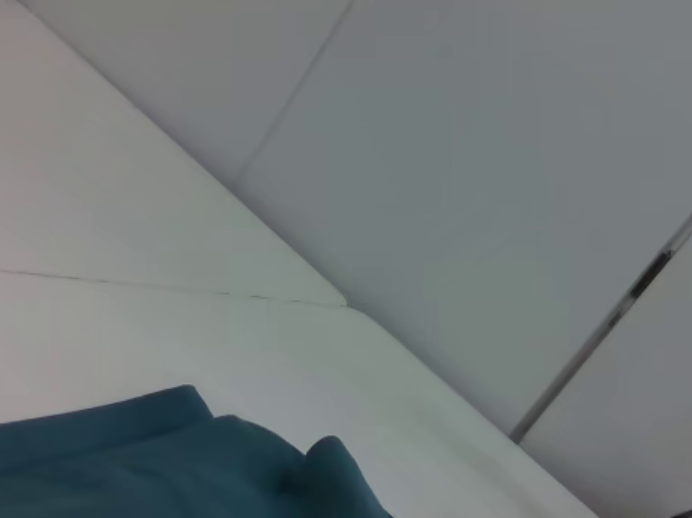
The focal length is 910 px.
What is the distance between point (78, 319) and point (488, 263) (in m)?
0.431

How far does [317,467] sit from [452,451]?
248 millimetres

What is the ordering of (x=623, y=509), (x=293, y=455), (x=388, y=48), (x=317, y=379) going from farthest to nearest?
(x=388, y=48) > (x=623, y=509) > (x=317, y=379) > (x=293, y=455)

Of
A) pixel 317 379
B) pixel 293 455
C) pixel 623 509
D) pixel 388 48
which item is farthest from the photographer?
pixel 388 48

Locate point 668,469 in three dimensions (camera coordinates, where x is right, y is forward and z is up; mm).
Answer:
(257, 742, -169)

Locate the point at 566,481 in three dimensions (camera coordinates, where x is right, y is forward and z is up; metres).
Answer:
(0.186, 0.778, -0.188)

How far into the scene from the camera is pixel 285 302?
73.3 cm

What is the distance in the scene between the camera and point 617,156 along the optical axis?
0.770m

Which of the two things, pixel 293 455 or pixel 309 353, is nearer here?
pixel 293 455

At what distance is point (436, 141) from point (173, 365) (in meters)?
0.423

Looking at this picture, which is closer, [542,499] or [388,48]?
[542,499]

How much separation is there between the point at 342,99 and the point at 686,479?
18.05 inches

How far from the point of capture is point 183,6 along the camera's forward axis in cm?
99.1

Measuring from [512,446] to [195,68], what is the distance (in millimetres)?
515

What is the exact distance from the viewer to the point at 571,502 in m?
0.741

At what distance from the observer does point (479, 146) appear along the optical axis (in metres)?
0.828

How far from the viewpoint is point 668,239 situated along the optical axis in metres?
0.747

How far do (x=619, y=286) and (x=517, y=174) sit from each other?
0.130m

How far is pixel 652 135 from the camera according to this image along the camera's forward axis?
75.8 centimetres

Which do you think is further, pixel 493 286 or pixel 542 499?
pixel 493 286

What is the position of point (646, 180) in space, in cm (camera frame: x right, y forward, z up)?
(24.3, 75.8, 6.3)

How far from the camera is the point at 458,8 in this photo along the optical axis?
84.7 centimetres

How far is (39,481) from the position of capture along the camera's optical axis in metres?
0.337
